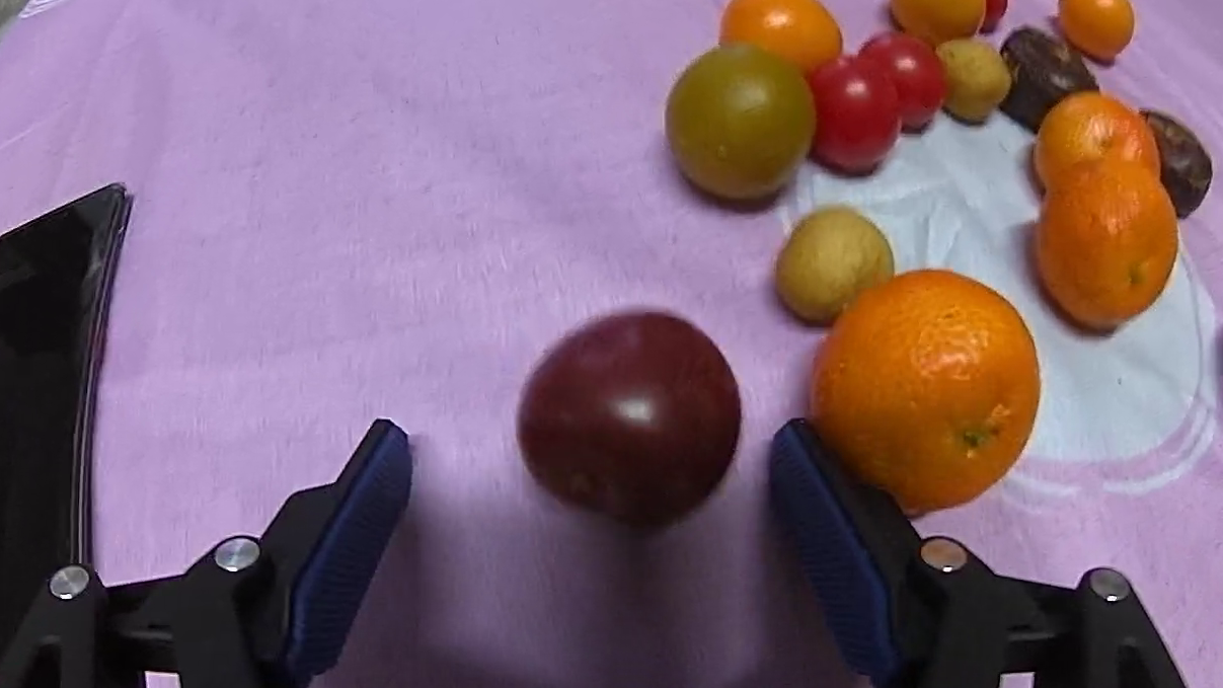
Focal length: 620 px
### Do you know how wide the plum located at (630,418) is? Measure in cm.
3.7 cm

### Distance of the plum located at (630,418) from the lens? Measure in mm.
94 mm

